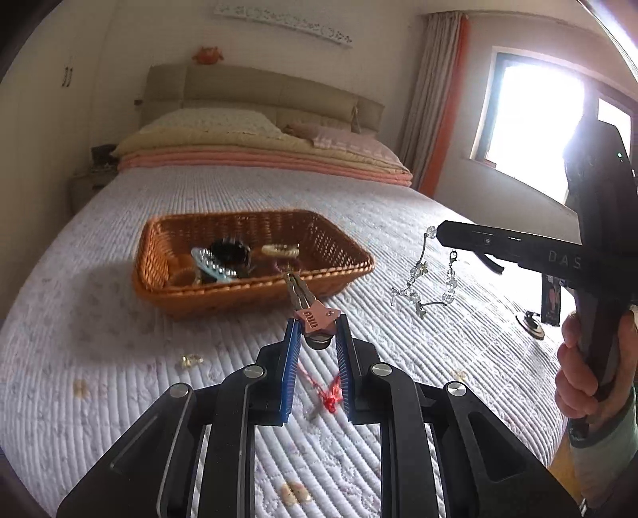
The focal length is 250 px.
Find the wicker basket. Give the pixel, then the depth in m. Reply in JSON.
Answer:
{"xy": [343, 275], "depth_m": 0.280}

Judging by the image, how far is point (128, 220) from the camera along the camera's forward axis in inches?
15.49

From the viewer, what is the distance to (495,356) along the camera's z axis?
282 mm

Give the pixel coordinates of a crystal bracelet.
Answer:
(414, 271)

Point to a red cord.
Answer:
(329, 393)

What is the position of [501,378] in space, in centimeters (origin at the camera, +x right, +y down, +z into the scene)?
(25.4, 16.0, 24.3)

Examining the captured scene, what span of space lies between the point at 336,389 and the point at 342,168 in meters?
1.259

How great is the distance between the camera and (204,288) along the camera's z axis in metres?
0.203

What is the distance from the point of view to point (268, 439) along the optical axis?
0.155 metres

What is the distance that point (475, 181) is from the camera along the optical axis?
65.23 inches

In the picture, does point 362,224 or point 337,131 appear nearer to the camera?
point 362,224

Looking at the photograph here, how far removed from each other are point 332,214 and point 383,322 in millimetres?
396

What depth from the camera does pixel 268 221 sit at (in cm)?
38.9

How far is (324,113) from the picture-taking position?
1.611m

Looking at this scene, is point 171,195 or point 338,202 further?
point 338,202

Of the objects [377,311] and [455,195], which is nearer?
[377,311]

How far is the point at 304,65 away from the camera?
144.6cm

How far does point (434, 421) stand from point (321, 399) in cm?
15.8

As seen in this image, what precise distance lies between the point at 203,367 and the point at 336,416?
0.130m

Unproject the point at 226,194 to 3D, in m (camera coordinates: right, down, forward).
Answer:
(-0.259, -0.195, 0.633)

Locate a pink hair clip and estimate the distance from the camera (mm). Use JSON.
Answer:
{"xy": [309, 307], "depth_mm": 132}
